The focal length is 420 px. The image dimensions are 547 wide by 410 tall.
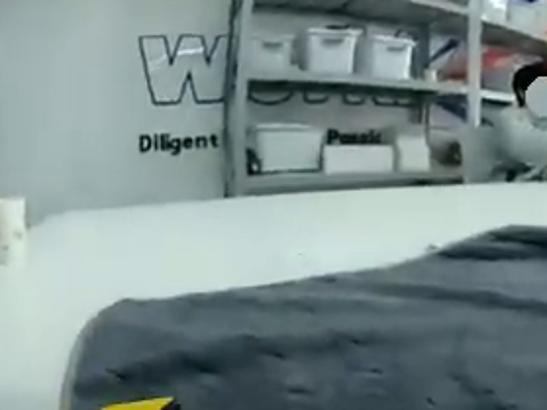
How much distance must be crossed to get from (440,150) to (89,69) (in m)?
2.581

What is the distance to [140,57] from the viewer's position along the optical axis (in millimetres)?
2497

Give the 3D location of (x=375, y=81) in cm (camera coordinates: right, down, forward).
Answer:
(55.0, -70.9, 225.4)

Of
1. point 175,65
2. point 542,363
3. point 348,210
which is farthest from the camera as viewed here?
point 175,65

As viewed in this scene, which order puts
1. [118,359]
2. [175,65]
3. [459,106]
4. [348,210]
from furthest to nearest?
[459,106], [175,65], [348,210], [118,359]

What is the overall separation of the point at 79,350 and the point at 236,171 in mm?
1948

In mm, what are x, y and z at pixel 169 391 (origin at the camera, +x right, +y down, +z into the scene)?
(-64, 98, 210)

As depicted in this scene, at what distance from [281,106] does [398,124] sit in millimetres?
931

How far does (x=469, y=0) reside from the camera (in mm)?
2337

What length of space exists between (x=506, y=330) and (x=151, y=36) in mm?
2730

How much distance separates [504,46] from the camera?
3053 millimetres

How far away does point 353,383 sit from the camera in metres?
0.207

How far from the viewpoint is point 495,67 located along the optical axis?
3141 millimetres

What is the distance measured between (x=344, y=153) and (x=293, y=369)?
2356 mm

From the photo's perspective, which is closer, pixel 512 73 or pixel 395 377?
pixel 395 377

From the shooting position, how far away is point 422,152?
2701mm

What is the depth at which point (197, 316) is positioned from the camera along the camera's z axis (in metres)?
0.311

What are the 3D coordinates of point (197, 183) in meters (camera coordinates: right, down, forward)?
(-0.510, -0.140, 2.713)

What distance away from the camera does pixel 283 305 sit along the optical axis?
0.326 meters

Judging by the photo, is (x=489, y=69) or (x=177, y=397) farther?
(x=489, y=69)

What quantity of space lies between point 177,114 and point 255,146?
608mm

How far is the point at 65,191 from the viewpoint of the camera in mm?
2444
